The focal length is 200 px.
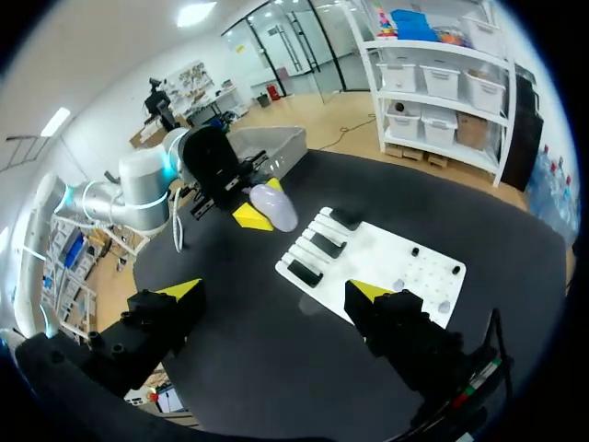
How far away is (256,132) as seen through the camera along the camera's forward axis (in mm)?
670

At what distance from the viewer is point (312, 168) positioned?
495 millimetres

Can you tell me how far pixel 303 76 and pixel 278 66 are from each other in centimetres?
63.7

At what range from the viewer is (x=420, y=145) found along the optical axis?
121.7 cm

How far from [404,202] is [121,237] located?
338.7cm

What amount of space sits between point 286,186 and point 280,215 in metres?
0.310

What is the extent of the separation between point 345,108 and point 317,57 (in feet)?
4.271

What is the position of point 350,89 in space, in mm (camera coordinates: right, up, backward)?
(1250, 2311, -2907)

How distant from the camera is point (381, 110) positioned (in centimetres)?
128.6

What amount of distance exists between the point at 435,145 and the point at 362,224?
1457mm

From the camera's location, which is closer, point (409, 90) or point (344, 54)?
point (409, 90)

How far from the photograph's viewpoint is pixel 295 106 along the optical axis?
3.148 metres

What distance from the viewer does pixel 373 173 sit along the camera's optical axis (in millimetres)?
402

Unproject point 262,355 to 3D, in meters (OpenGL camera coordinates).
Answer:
(-0.031, -0.220, -0.244)

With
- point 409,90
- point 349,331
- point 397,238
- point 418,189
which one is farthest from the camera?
point 409,90

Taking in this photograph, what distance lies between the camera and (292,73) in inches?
130.42

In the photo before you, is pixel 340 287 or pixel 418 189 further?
pixel 418 189

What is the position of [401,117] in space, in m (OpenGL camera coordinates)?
(0.919, 0.751, -1.158)

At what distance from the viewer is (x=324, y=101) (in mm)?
2871

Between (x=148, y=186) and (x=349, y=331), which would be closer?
(x=349, y=331)

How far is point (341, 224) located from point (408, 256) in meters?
0.128

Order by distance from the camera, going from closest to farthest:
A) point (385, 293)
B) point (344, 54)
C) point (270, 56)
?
point (385, 293) → point (344, 54) → point (270, 56)

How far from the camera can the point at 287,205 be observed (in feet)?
0.611
